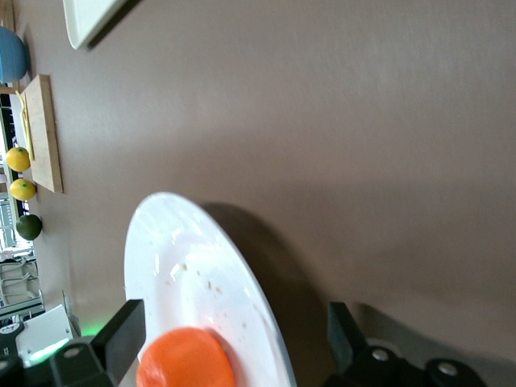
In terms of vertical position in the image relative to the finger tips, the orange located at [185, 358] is further down.
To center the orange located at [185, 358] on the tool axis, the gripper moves 4.1 cm left and 6.0 cm down.
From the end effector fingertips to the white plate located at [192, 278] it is 11.8 cm.
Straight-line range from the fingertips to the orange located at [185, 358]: 8.6 cm.
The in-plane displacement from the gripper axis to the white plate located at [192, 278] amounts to 4.7 cm left and 2.5 cm down.
